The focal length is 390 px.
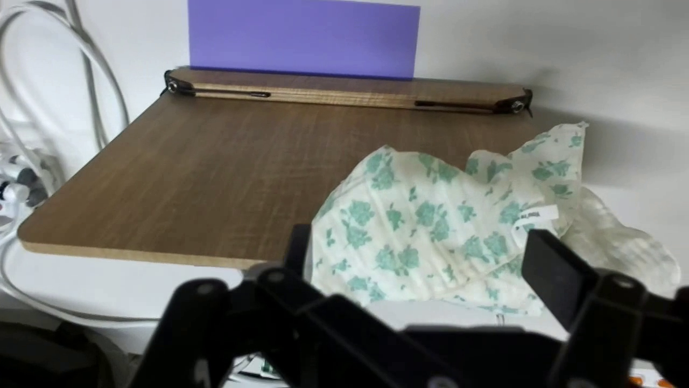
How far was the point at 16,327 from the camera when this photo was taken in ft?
1.857

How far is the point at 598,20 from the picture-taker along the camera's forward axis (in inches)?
16.66

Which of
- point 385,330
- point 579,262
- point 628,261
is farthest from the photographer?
point 628,261

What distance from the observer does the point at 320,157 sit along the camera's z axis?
341mm

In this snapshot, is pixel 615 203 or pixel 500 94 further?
pixel 615 203

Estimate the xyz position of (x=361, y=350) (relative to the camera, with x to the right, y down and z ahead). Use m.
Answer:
(0.003, 0.031, 0.081)

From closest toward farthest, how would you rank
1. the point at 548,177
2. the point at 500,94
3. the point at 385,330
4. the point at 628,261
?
the point at 385,330, the point at 628,261, the point at 548,177, the point at 500,94

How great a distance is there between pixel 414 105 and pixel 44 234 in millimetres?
332

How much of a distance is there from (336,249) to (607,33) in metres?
0.404

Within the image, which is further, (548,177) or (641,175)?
(641,175)

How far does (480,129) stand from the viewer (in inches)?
15.15

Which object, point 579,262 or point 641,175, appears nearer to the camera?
point 579,262

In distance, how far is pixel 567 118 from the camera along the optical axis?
0.453m

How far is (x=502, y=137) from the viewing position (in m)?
0.374

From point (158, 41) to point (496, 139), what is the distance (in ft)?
1.275

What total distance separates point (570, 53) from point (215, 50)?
15.67 inches

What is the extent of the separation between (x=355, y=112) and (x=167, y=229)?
22.2cm

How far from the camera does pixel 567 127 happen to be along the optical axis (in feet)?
1.015

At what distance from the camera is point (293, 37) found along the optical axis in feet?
1.463

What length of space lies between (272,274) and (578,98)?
1.493 ft

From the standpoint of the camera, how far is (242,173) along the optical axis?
0.320 meters

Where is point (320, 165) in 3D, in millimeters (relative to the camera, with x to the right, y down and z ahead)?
(-22, -26, 332)

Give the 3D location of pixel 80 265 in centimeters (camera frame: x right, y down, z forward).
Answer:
(-36.8, 9.7, 54.6)
